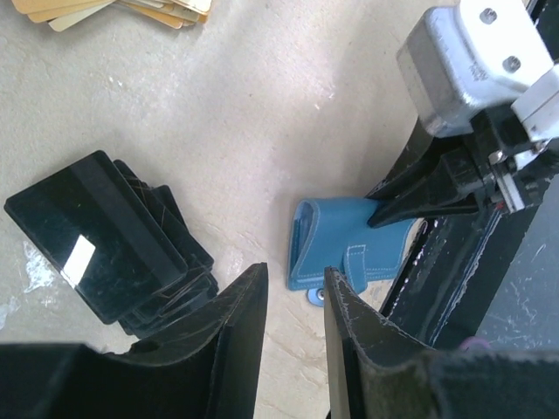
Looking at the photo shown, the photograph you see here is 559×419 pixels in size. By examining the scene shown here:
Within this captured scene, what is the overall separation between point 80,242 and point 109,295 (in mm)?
34

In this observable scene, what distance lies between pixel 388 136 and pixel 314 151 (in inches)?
2.66

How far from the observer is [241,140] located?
26.6 centimetres

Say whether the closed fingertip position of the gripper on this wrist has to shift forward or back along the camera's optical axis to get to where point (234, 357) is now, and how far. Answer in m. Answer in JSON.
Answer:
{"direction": "back", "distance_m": 0.065}

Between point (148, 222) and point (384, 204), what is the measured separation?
15.5 cm

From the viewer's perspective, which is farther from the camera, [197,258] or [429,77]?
[197,258]

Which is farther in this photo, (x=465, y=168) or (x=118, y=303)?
(x=118, y=303)

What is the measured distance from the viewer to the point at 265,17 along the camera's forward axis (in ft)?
0.850

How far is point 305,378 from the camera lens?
1.023ft

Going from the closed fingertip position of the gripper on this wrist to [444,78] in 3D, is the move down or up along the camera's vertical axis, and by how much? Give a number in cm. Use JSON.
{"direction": "up", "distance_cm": 7.1}

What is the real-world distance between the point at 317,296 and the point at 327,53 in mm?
187

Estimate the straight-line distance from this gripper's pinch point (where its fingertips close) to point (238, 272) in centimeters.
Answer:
13.8

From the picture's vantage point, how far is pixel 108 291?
0.734 feet

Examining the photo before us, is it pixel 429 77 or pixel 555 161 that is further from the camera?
pixel 555 161

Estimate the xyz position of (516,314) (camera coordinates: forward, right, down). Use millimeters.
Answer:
(375, 254, 113)

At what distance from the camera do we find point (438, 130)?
0.463 feet

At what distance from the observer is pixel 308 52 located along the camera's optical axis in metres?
0.272

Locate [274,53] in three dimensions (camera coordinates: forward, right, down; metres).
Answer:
(0.264, -0.003, -0.109)

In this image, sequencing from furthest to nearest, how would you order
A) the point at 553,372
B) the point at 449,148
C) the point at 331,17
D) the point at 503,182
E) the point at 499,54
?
the point at 331,17, the point at 449,148, the point at 503,182, the point at 499,54, the point at 553,372

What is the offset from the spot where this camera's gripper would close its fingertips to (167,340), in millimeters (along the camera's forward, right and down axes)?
(-70, -29, 1)

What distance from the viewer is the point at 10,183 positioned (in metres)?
0.228

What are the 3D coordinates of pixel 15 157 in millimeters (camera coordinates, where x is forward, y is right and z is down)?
(227, -150, -30)

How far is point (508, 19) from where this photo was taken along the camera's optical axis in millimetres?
122

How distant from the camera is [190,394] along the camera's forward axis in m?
0.055

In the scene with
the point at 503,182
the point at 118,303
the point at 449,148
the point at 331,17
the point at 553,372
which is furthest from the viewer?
the point at 331,17

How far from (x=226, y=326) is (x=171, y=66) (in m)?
0.205

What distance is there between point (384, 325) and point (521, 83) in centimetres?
9.4
